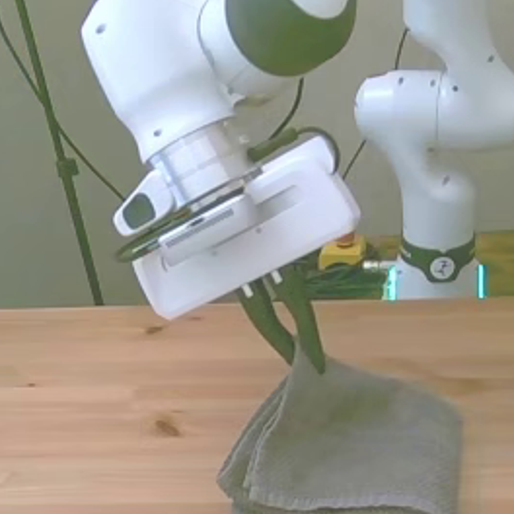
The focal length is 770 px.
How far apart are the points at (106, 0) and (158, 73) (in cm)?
6.5
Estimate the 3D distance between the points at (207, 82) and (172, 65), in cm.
3.4
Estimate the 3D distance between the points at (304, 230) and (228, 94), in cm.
13.4
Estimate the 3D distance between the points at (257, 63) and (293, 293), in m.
0.19
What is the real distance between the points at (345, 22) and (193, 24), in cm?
13.3
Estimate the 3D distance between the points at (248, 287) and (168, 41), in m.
0.20
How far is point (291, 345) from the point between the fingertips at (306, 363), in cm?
2.1
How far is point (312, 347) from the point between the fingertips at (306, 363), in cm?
2.4
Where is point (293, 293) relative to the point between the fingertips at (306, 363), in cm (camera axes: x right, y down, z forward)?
-1.1, -6.0, -3.2
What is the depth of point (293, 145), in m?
0.62
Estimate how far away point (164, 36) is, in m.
0.59
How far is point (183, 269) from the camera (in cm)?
66.4
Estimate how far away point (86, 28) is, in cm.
59.4
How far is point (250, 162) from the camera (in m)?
0.63
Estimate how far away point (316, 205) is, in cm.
62.1
